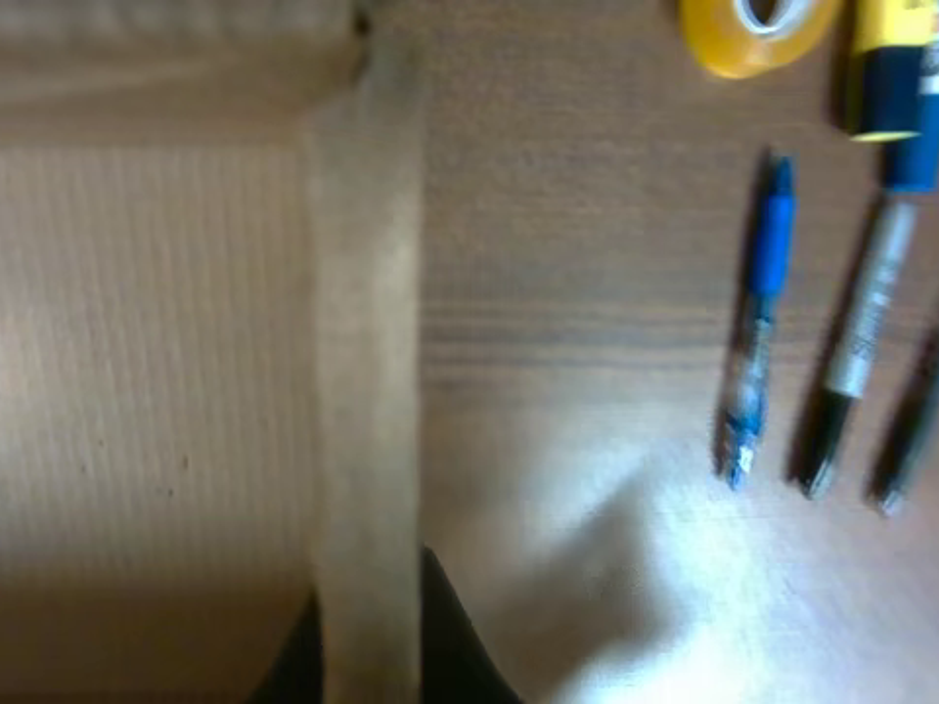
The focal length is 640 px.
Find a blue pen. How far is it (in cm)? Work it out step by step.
Location: (773, 237)
Edge pixels: (733, 488), (783, 157)
Span in the image = sqrt((783 - 733)**2 + (488 - 157)**2) = 335 px
Real span ~ 14.8 cm
Distance from the camera = focal length * real span / span in the image = 640 * 14.8 / 335 = 28.3 cm
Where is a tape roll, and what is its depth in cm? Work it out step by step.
Location: (742, 45)
Edge pixels: (687, 39), (818, 39)
Span in the image = 818 - 687 = 131 px
Real span ~ 4.9 cm
Distance from the camera = focal length * real span / span in the image = 640 * 4.9 / 131 = 23.9 cm
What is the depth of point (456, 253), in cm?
25.9
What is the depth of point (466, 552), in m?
0.283
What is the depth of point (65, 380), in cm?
24.9
